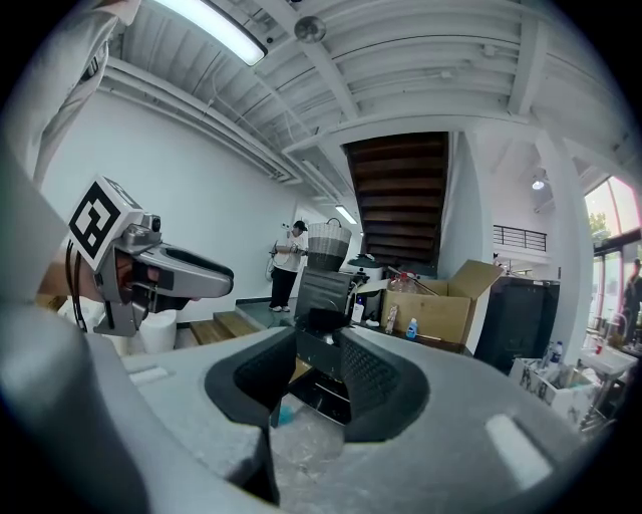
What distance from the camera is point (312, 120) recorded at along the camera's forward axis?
1557 mm

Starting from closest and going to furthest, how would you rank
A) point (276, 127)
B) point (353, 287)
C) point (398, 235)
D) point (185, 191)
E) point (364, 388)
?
point (364, 388) → point (353, 287) → point (185, 191) → point (276, 127) → point (398, 235)

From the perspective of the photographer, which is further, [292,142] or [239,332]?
[292,142]

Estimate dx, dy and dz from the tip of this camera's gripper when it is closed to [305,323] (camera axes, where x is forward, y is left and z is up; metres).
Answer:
(0.664, 0.058, -0.323)

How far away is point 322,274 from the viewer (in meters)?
1.384

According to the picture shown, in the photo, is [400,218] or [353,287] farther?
[400,218]

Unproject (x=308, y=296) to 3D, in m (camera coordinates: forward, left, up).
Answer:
(1.426, 0.088, -0.414)

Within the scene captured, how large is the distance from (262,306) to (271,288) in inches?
16.78

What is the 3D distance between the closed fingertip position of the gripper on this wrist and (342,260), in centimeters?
130.5

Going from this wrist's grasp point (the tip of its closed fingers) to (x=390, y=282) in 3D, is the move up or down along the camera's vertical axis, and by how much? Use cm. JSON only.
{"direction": "down", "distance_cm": 20.5}

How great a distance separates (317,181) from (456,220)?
2155 mm

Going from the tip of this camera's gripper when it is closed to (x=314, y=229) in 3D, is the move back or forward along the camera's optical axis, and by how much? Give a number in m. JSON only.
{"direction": "forward", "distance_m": 1.281}

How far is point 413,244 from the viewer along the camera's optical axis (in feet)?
7.873

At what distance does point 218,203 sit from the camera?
5.946 feet

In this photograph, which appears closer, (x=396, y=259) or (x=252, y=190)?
(x=252, y=190)

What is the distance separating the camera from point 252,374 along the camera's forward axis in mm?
60

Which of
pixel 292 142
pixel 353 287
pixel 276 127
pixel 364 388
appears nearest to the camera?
pixel 364 388

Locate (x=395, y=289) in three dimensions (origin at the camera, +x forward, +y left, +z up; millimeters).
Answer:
(1156, -644, -297)

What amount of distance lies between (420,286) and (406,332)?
1.600ft

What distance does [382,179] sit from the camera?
1952 millimetres

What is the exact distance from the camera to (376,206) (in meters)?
2.223

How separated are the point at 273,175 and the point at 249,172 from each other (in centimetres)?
42.4

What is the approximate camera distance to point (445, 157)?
125.3cm

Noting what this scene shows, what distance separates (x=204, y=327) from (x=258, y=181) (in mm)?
2313

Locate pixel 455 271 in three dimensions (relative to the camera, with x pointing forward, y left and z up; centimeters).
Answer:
(131.1, -150.0, -19.5)

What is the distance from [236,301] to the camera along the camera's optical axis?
7.153 ft

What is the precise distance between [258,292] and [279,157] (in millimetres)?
2236
